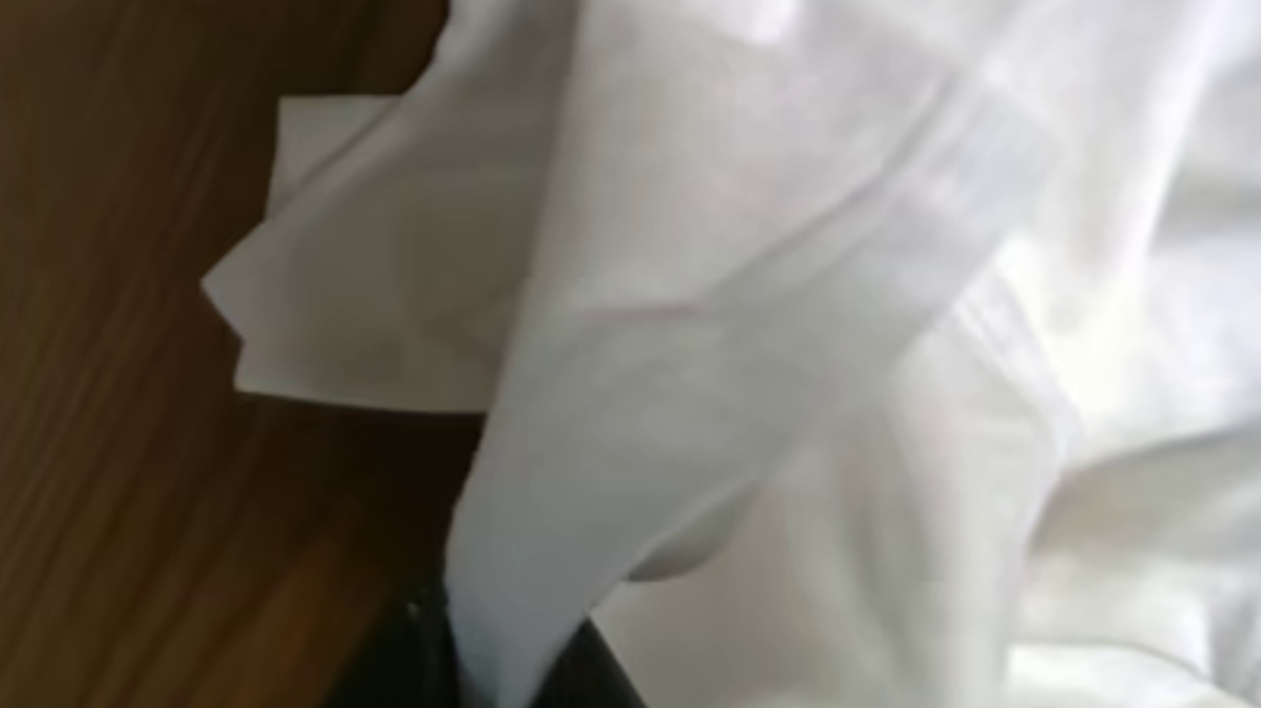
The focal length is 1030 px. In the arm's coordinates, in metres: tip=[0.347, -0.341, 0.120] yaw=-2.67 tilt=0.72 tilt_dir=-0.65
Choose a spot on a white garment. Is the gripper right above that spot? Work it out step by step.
White garment: at (908, 203)
Going straight down, the gripper lands at: (696, 509)
Gap right in the image ≈ 0.044 m
Gap up in the image ≈ 0.060 m
Image right, in the arm's axes = (cos(yaw), sin(yaw)) = (cos(-2.67), sin(-2.67)) = (-0.891, -0.454)
Image up, in the arm's axes = (-sin(yaw), cos(yaw)) = (0.454, -0.891)
Move = gap right × image right + gap up × image up = 0.044 × (-0.891, -0.454) + 0.060 × (0.454, -0.891) = (-0.012, -0.073) m
New position = tip + move = (0.347, -0.341) + (-0.012, -0.073) = (0.335, -0.414) m
Length of the move = √((-0.012)² + (-0.073)²) = 0.074 m
Lined up (within 0.02 m)? 0.074 ≥ 0.02, so no
